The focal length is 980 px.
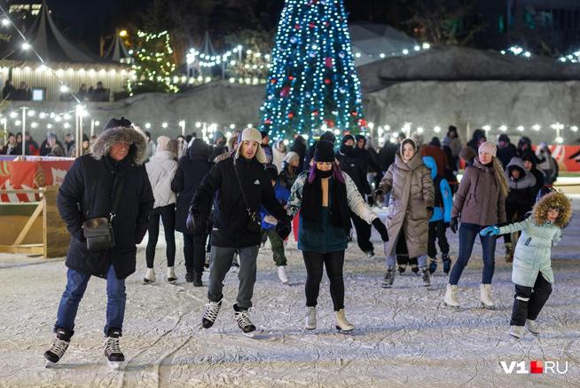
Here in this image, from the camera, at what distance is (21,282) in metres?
10.5

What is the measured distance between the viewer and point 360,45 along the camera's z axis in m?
46.2

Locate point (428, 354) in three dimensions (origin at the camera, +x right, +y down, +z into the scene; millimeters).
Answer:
(968, 1119, 6835)

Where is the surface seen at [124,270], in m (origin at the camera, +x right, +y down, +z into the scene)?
(-1.09, 0.50, 6.46)

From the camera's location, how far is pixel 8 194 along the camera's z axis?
15180mm

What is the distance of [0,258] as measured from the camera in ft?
41.8

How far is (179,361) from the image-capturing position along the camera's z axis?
259 inches

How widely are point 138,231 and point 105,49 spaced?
59823 millimetres

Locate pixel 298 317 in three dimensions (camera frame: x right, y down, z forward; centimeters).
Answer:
(7, 104, 831)

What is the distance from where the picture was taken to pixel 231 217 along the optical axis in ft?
24.7

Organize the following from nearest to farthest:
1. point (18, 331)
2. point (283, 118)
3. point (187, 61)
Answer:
point (18, 331)
point (283, 118)
point (187, 61)

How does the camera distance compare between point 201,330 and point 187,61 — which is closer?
point 201,330

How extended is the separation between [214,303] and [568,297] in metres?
3.75

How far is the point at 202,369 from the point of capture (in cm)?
635

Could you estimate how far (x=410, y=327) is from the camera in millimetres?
7902

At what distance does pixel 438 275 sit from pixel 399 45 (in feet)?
123

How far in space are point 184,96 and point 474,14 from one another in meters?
23.4

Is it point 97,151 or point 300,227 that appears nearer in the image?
point 97,151

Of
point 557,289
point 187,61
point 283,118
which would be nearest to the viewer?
point 557,289

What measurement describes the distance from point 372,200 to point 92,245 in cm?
555

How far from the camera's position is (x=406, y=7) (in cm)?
5307

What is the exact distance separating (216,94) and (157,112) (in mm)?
2317

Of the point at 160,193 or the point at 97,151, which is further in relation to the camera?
the point at 160,193
